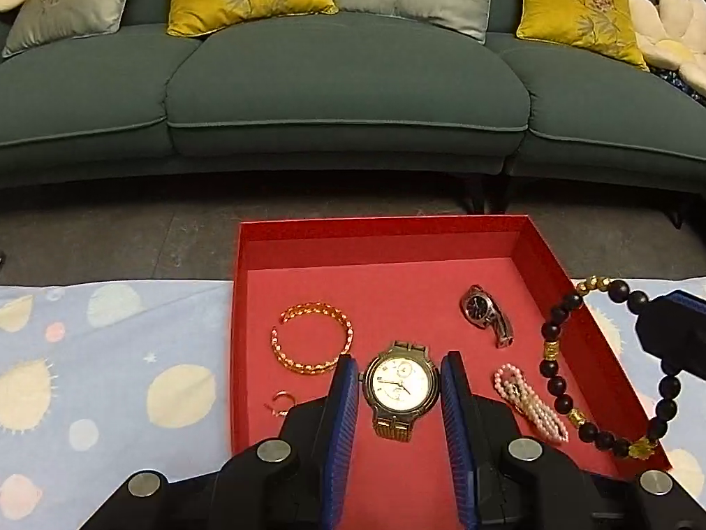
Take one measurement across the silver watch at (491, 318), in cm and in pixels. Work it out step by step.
True size: about 5.0 cm
Edge pixels: (464, 295), (512, 336)
Size in pixels = sqrt((512 - 464)^2 + (336 - 295)^2) = 63 px
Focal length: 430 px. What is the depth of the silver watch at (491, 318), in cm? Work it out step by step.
Distance = focal length * true size / size in pixels = 430 * 5.0 / 63 = 34.1 cm
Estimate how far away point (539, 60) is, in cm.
91.7
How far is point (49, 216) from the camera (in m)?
0.872
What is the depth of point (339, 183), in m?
1.118
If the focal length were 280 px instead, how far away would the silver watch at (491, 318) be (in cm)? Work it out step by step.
Distance = focal length * true size / size in pixels = 280 * 5.0 / 63 = 22.2 cm
